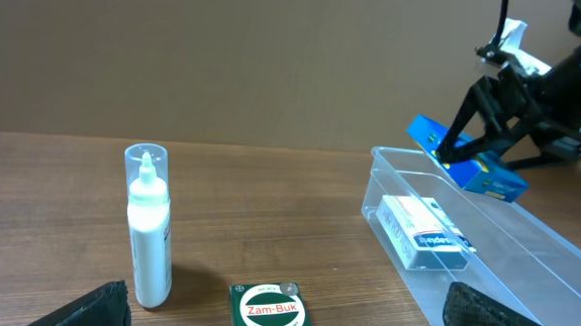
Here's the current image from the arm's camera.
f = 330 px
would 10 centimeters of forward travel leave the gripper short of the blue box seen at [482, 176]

Yep.

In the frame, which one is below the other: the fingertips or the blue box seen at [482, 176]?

The fingertips.

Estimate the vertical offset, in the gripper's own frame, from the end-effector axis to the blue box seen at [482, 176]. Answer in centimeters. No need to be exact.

down by 6

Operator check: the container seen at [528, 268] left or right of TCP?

right

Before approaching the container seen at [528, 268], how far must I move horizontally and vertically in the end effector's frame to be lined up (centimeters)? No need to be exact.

right by 26 and down by 17

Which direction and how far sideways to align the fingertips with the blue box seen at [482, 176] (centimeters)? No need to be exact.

right by 19

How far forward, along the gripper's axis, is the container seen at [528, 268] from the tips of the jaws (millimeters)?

204

